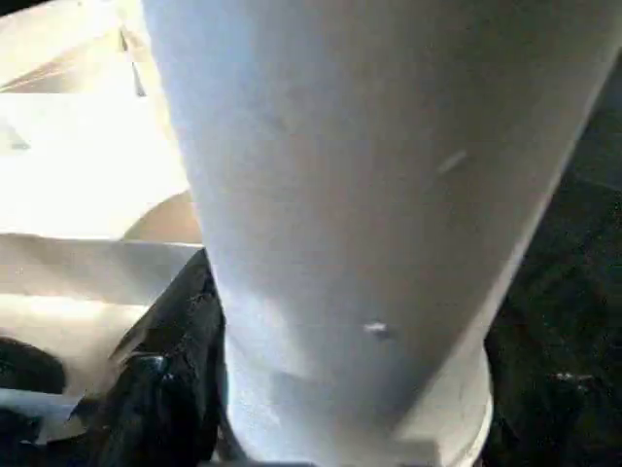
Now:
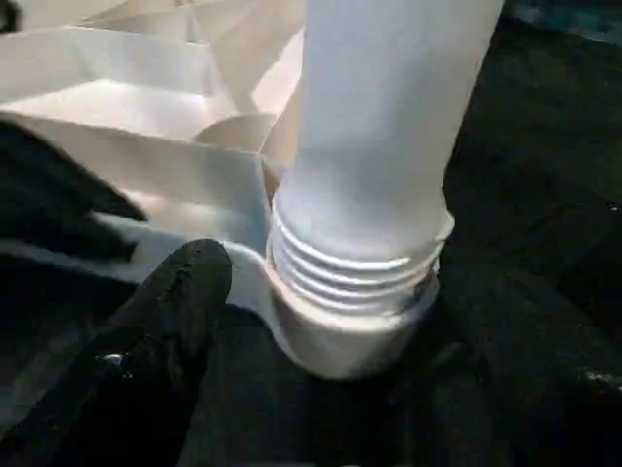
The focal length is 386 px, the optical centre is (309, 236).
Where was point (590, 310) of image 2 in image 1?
out of view
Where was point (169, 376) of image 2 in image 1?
on the gripper
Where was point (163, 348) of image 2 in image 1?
on the gripper
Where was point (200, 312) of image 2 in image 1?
on the gripper
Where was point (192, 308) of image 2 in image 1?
on the gripper
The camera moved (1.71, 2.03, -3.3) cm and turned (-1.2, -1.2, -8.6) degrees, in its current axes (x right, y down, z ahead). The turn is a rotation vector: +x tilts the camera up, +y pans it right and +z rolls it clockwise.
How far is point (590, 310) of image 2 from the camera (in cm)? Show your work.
In image 1: out of view, so can't triangulate
Estimated depth ≈ 19.1 cm
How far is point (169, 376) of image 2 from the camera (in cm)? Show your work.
In image 1: it moves with the camera, so can't triangulate
Estimated depth ≈ 6.3 cm
